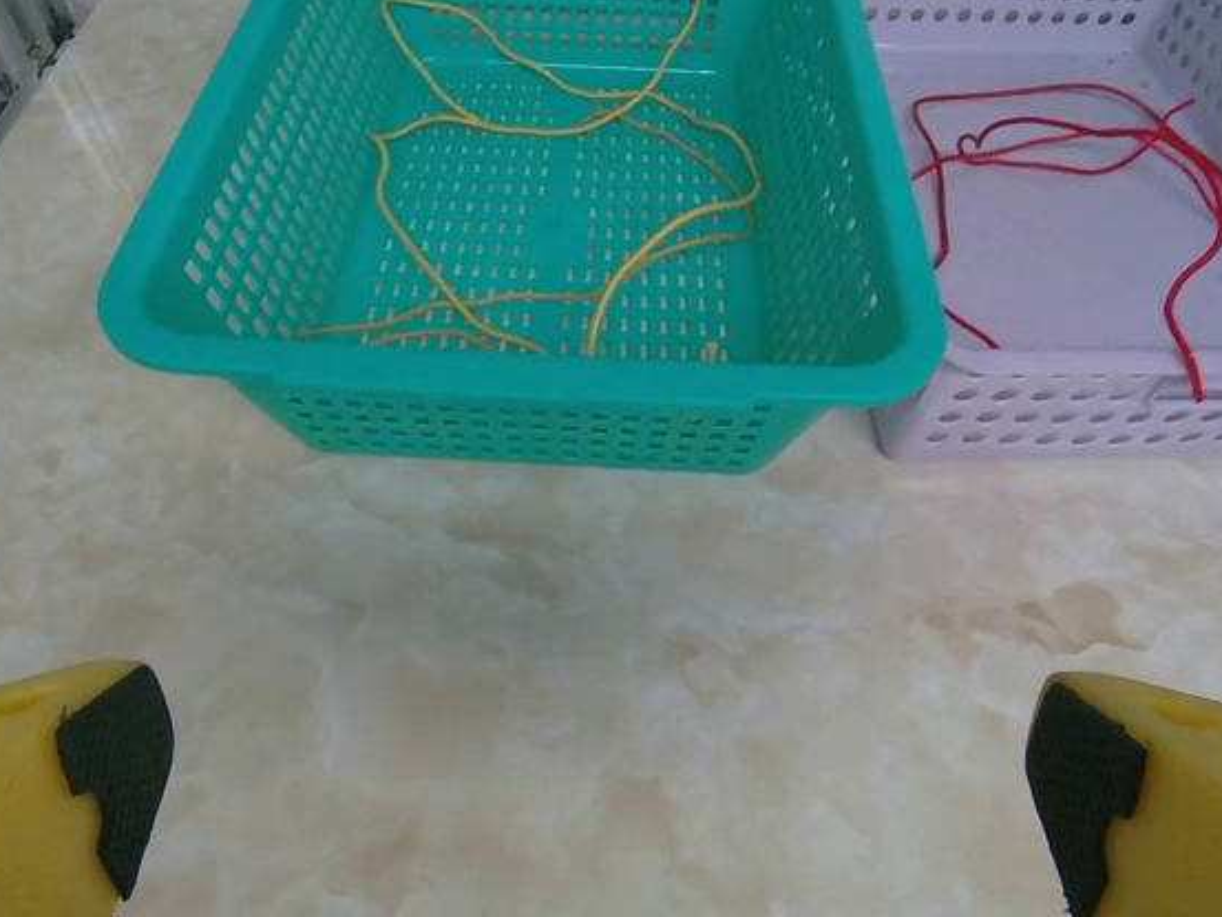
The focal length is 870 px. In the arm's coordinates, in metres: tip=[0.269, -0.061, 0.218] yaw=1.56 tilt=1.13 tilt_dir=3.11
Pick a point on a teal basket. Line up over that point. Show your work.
Teal basket: pixel (259, 241)
Spot straight below the gripper: below the image
Gap right in the image ≈ -0.126 m
Gap up in the image ≈ 0.227 m
Image right, in the arm's axes = (cos(yaw), sin(yaw)) = (cos(1.56), sin(1.56)) = (0.011, 1.000)
Image up, in the arm's axes = (-sin(yaw), cos(yaw)) = (-1.000, 0.011)
Move = gap right × image right + gap up × image up = -0.126 × (0.011, 1.000) + 0.227 × (-1.000, 0.011) = (-0.228, -0.124) m
Goal = tip + move = (0.269, -0.061) + (-0.228, -0.124) = (0.041, -0.185) m
Length of the move = √((-0.228)² + (-0.124)²) = 0.260 m
Already lined up (within 0.02 m)? 0.260 ≥ 0.02, so no
